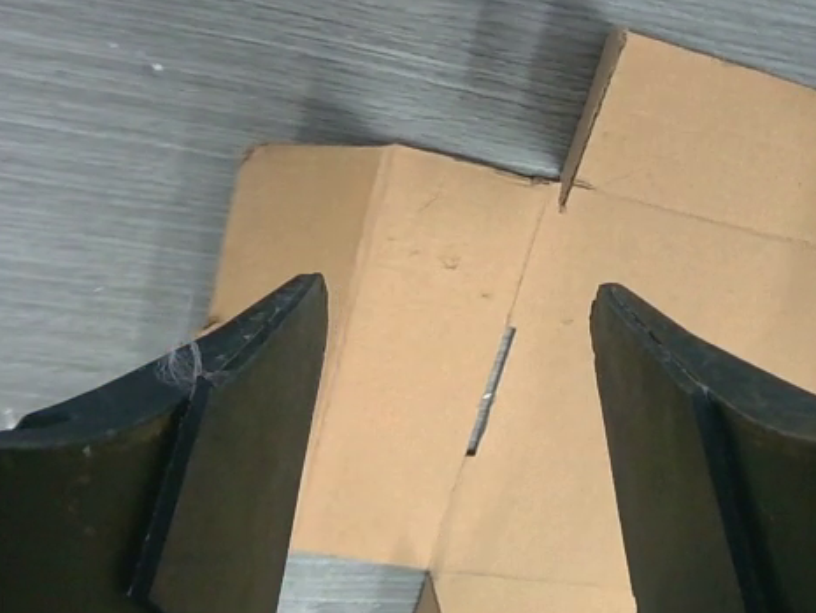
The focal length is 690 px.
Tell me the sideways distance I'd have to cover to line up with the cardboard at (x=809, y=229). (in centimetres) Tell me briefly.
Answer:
The off-center distance of the cardboard at (x=809, y=229) from the gripper centerline is 14.4 cm right.
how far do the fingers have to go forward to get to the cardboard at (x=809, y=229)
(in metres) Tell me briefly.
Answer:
Along the tool axis, the cardboard at (x=809, y=229) sits beyond the tool tip by 0.090 m.
